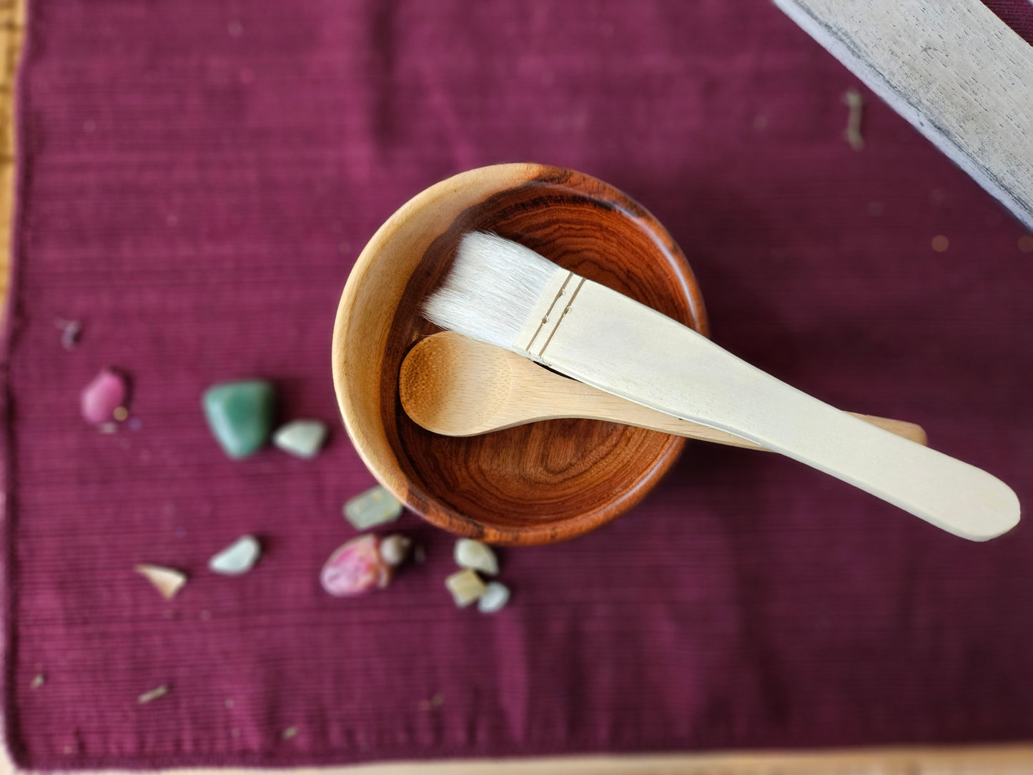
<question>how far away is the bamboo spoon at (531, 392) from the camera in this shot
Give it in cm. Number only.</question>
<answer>26.6</answer>
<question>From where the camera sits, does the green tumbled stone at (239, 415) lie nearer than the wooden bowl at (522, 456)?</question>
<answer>No</answer>
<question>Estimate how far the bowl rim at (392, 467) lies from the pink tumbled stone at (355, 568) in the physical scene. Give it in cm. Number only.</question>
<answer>9.1</answer>
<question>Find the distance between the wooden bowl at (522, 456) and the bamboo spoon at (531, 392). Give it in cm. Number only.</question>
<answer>2.9</answer>
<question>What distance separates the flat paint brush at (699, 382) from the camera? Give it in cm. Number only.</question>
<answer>24.2</answer>
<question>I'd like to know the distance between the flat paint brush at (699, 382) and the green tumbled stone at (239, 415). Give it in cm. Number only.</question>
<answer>18.0</answer>
